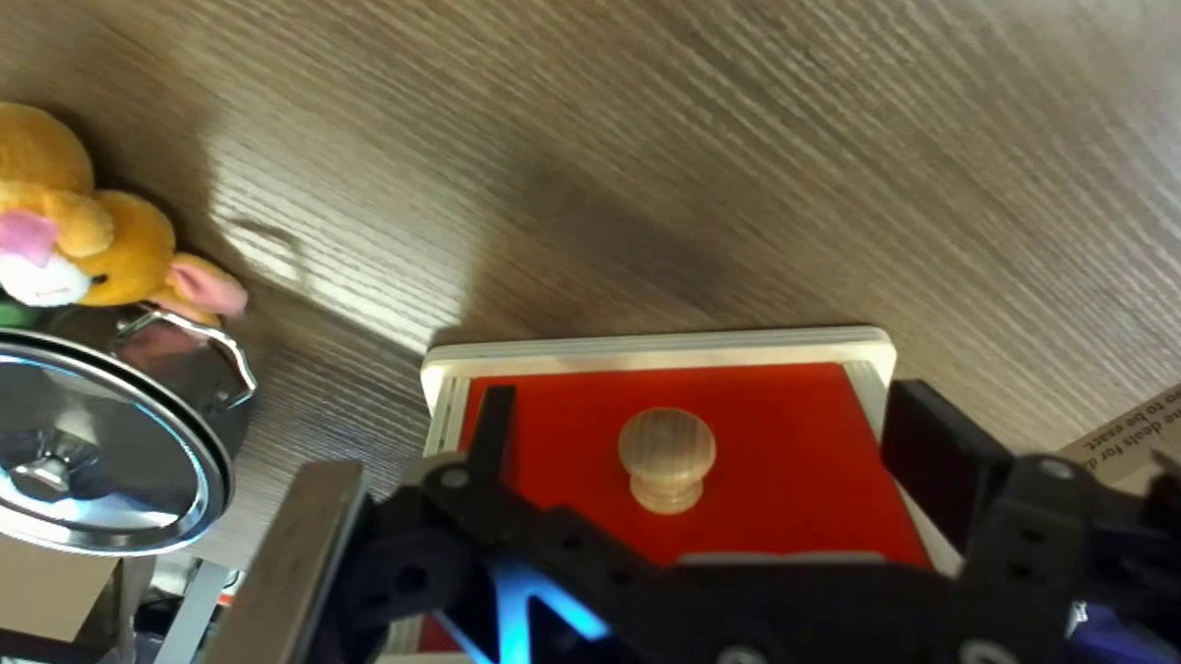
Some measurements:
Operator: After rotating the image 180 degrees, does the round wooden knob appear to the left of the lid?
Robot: Yes
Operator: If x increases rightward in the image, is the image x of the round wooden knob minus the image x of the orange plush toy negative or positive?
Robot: Positive
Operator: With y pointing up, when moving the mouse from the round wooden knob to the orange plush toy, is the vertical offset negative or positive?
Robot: Positive
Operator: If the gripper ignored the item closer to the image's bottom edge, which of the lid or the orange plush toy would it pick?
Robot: The orange plush toy
